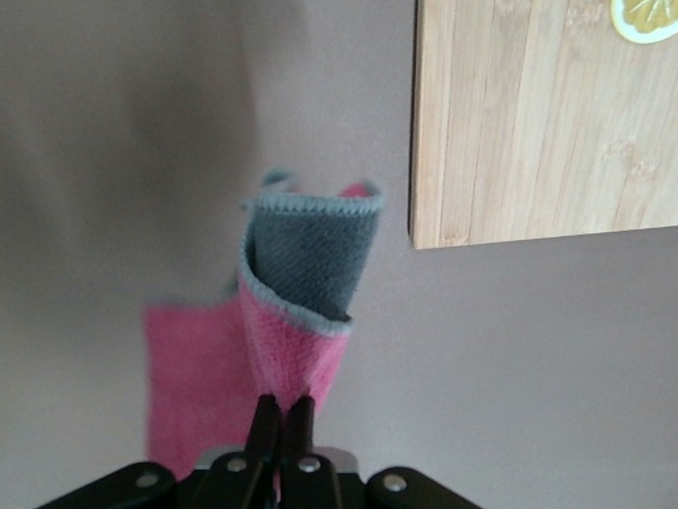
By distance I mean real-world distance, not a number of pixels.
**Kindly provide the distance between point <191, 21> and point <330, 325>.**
~0.227 metres.

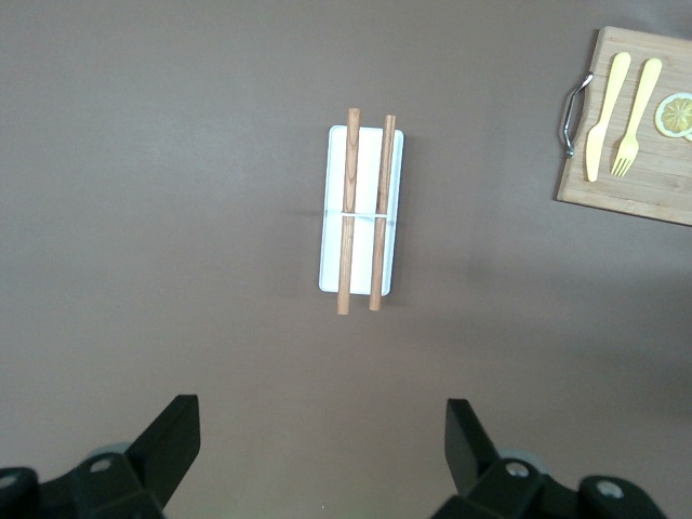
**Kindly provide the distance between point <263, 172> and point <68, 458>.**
~0.566 metres.

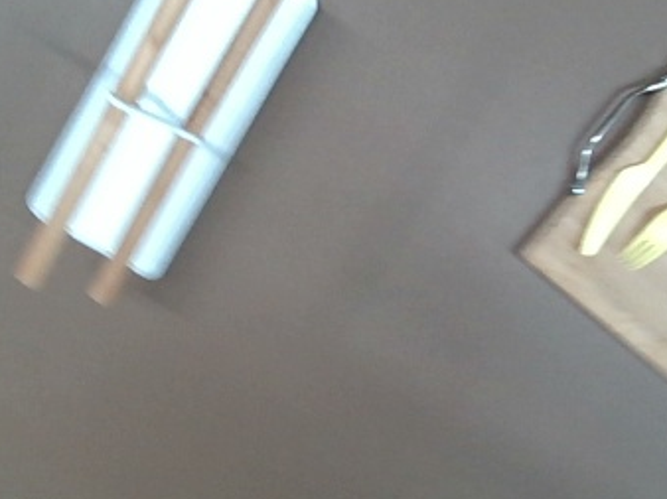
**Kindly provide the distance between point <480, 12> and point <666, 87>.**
~0.152 metres.

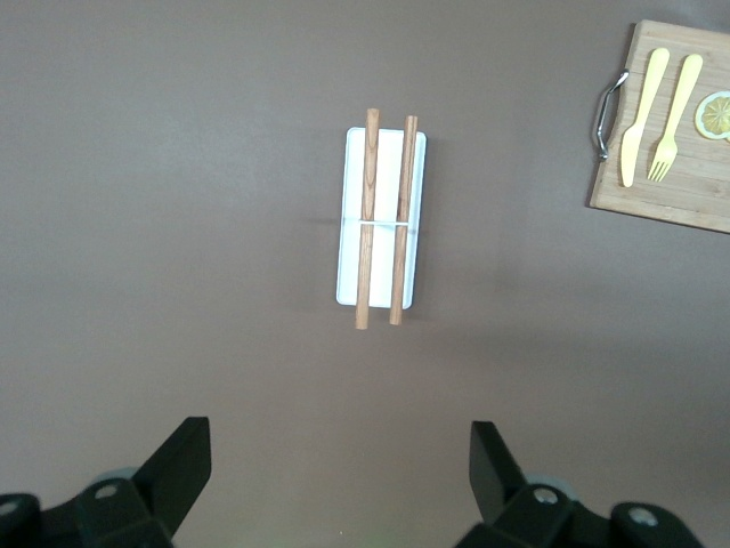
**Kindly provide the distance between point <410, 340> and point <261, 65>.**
~0.425 metres.

